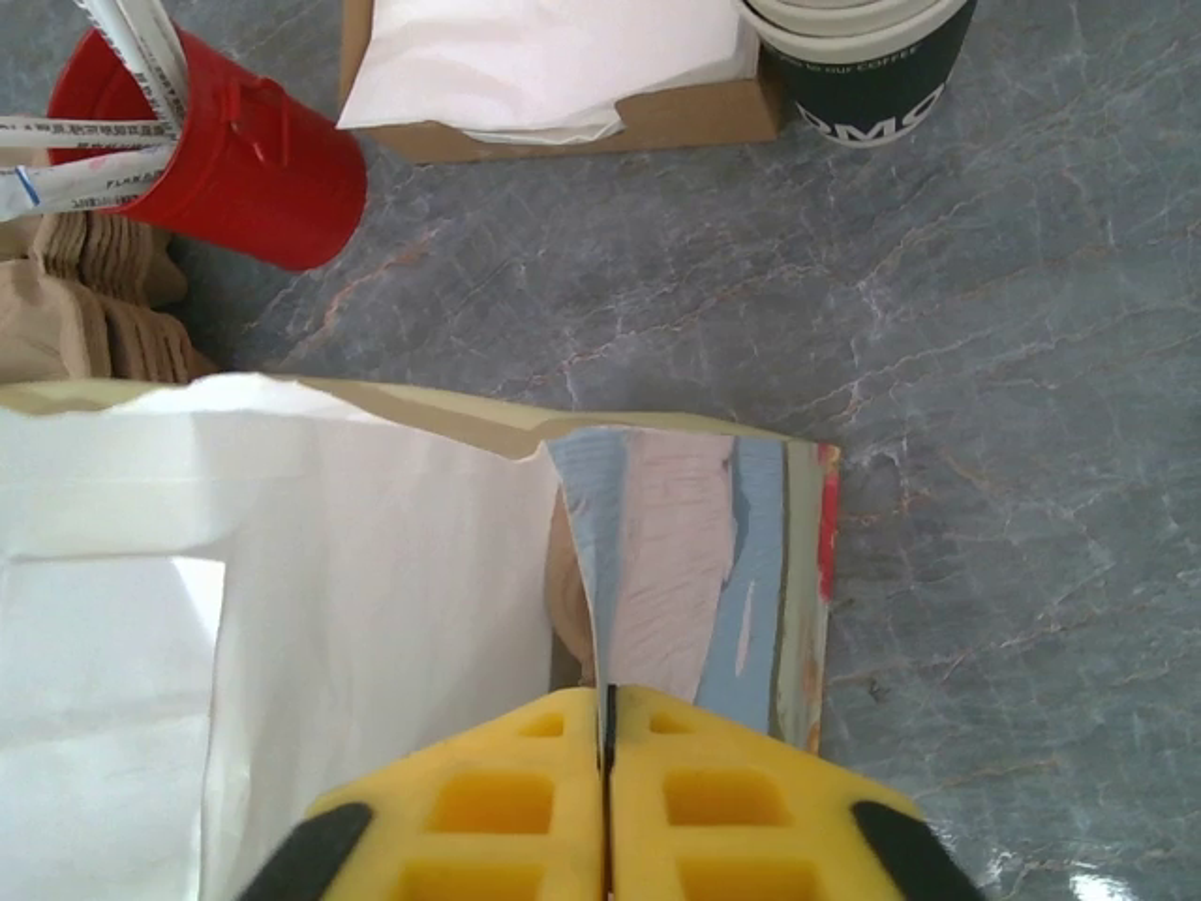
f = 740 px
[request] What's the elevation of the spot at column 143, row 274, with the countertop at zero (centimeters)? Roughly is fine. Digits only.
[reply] 5
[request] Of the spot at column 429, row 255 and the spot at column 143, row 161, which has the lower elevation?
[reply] spot at column 429, row 255
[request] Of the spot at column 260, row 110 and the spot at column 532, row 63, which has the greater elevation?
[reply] spot at column 260, row 110
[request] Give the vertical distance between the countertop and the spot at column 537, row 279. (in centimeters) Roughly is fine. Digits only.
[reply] 0
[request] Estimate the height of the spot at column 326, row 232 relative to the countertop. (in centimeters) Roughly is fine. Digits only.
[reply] 2
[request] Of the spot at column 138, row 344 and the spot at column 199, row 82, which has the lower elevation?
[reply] spot at column 138, row 344
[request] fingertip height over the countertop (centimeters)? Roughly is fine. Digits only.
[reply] 25
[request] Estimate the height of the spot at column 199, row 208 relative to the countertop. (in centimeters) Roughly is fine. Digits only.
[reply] 9
